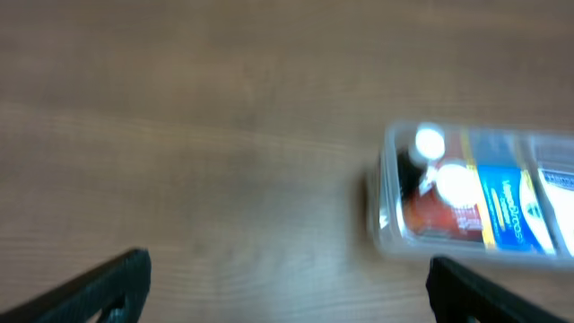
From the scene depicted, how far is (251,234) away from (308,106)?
0.21m

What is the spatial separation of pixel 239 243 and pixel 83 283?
0.28m

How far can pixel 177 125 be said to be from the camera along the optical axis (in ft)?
1.33

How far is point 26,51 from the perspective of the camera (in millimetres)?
447

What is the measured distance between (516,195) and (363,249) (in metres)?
0.20

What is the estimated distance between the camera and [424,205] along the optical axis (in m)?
0.28

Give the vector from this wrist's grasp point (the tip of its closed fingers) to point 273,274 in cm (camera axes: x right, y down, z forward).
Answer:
(-1.7, 9.2, 23.2)

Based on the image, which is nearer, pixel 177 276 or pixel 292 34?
pixel 177 276

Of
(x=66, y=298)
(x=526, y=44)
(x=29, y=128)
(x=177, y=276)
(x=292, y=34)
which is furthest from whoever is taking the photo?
(x=526, y=44)

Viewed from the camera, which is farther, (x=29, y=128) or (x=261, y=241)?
(x=29, y=128)

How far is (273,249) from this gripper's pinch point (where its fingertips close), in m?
0.25

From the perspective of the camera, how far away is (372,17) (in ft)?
1.78

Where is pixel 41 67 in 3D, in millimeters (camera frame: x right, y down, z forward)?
(-373, -143, 435)

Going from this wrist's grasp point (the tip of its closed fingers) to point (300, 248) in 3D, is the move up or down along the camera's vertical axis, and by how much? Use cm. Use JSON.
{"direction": "down", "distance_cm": 6.7}

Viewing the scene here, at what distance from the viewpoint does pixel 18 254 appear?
0.32 meters

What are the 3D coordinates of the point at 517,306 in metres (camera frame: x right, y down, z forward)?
(0.050, 0.031, 0.063)

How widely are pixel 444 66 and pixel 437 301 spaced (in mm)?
509

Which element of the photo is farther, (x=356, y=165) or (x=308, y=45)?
(x=308, y=45)

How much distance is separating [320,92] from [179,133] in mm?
216

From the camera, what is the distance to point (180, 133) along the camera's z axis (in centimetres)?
40.1

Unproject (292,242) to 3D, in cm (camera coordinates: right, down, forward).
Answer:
(0.5, 9.5, 34.5)

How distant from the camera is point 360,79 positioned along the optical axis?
471 mm

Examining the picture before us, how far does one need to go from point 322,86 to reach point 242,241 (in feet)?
0.87

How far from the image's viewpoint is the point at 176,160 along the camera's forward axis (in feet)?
1.25

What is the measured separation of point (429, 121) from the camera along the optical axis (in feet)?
1.45

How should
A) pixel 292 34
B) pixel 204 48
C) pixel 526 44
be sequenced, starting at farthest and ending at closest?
pixel 526 44 → pixel 292 34 → pixel 204 48

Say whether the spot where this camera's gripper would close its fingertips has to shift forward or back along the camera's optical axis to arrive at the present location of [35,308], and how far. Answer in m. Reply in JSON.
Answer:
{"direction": "back", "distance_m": 0.038}
